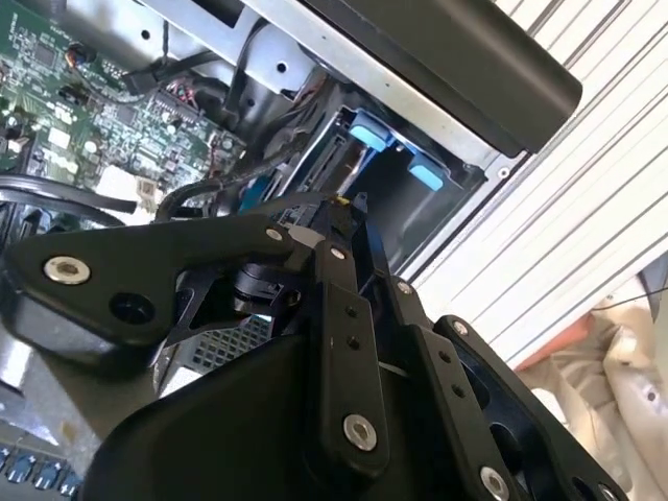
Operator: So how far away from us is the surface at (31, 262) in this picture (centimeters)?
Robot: 6.5 cm
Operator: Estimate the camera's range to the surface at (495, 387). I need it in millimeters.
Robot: 100 mm
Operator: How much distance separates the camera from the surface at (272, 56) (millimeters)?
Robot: 209 mm
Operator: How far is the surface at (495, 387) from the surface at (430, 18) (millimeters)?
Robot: 120 mm
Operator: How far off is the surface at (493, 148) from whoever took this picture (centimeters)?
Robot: 16.5 cm
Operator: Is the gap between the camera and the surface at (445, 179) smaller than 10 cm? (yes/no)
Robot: No
